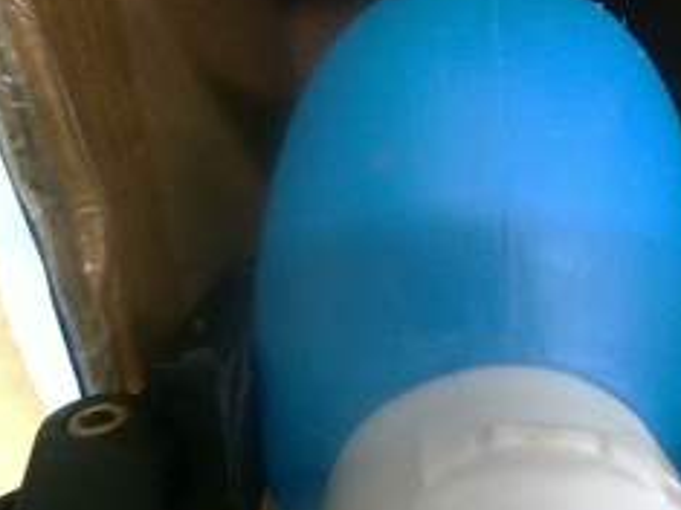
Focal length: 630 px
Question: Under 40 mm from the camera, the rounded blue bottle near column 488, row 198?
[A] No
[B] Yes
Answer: [A] No

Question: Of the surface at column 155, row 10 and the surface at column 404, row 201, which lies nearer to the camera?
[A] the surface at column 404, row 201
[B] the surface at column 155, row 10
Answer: [A] the surface at column 404, row 201

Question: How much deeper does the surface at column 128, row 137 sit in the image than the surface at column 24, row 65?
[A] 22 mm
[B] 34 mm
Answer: [A] 22 mm

